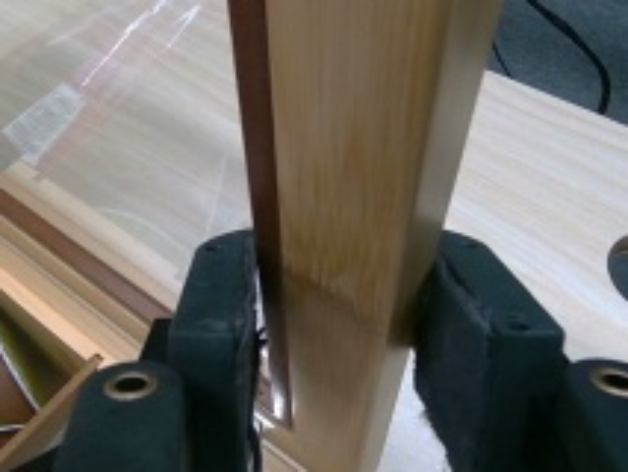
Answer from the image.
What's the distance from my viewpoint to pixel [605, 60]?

about 138.4 cm

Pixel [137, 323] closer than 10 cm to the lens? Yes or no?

no

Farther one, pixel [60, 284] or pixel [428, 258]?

pixel [60, 284]

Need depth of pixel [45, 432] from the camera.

about 17.4 cm

